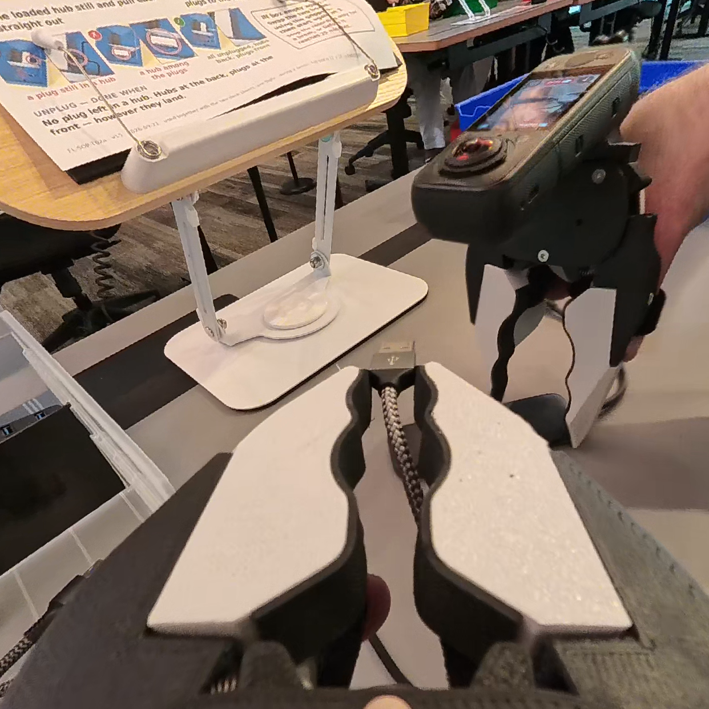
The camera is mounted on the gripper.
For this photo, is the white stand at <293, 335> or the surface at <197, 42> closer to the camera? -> the surface at <197, 42>
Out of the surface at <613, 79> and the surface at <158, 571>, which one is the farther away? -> the surface at <613, 79>
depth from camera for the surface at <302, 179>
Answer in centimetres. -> 335.9 cm
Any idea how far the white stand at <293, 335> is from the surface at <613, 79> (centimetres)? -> 29.7 cm
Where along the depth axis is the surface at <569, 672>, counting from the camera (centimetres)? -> 5.1 cm
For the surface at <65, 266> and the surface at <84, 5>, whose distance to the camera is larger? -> the surface at <65, 266>
